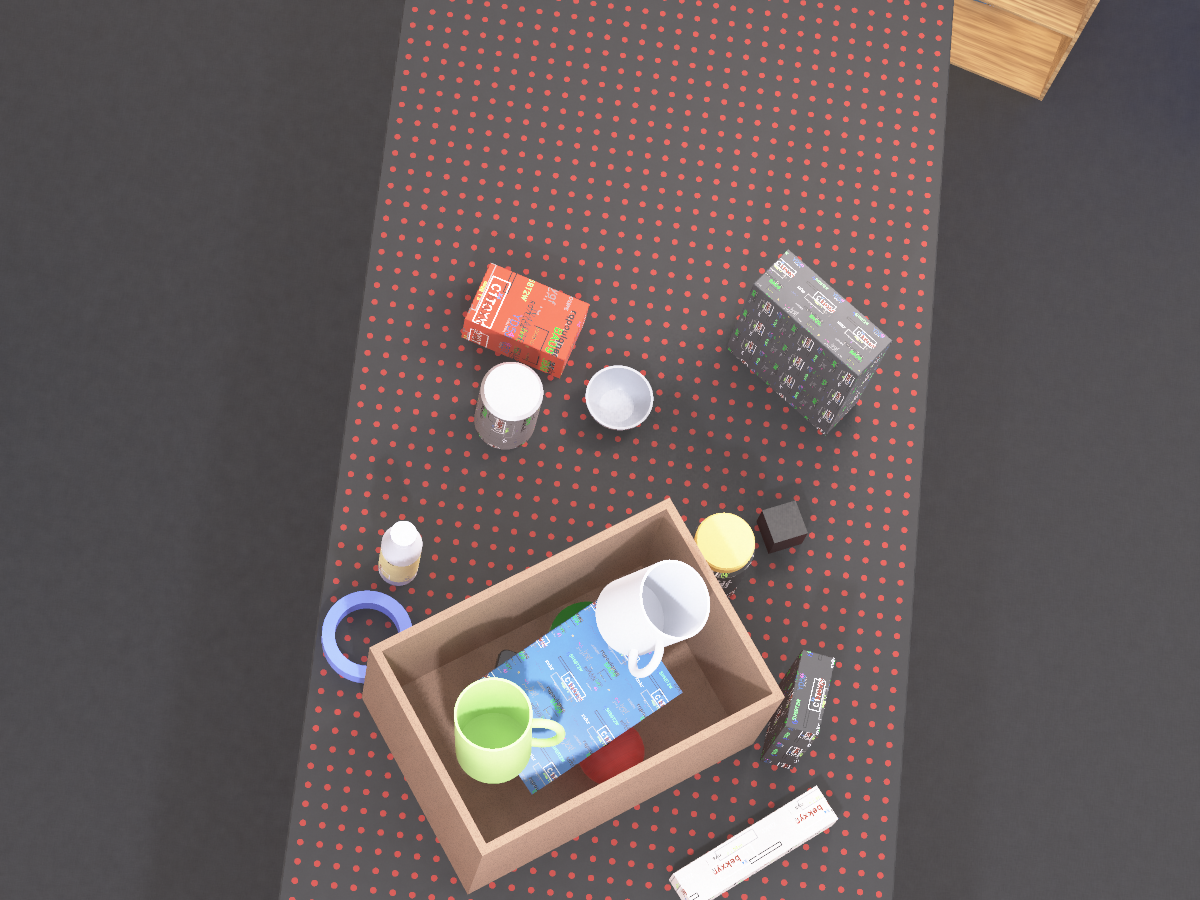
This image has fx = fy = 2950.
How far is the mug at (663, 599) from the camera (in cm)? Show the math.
Actual span ≈ 12.8 cm
Opposite edges: (610, 646), (695, 571)
Apparent span = √((695 - 610)² + (646 - 571)²) = 113 px
Depth = focal length × actual span / apparent span = 2950 × 12.8 / 113 = 334.2 cm
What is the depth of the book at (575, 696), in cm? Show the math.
Actual span ≈ 13.8 cm
Opposite edges: (537, 640), (606, 742)
Apparent span = √((606 - 537)² + (742 - 640)²) = 123 px
Depth = focal length × actual span / apparent span = 2950 × 13.8 / 123 = 331.0 cm
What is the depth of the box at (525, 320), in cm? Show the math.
Actual span ≈ 13.2 cm
Opposite edges: (474, 299), (575, 341)
Apparent span = √((575 - 474)² + (341 - 299)²) = 109 px
Depth = focal length × actual span / apparent span = 2950 × 13.2 / 109 = 357.2 cm
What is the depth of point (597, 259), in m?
3.64
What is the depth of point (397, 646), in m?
3.24
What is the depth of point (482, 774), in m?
3.25
